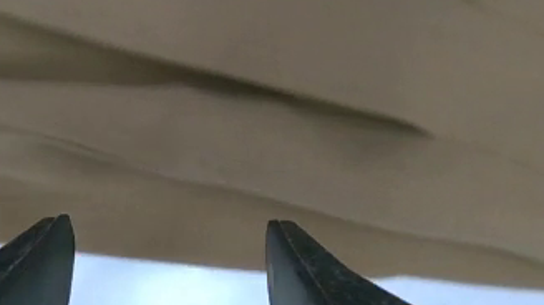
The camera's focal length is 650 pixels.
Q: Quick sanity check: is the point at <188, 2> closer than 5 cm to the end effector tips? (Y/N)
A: N
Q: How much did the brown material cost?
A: Can't tell from the photo.
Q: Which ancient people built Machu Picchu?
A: The Inca built Machu Picchu.
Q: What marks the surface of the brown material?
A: It has several creases or folds running across it.
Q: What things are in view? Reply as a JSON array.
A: ["brown creased material", "white surface", "two dark gripper fingers"]
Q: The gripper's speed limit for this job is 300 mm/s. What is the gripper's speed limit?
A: The speed limit is 300 mm/s.
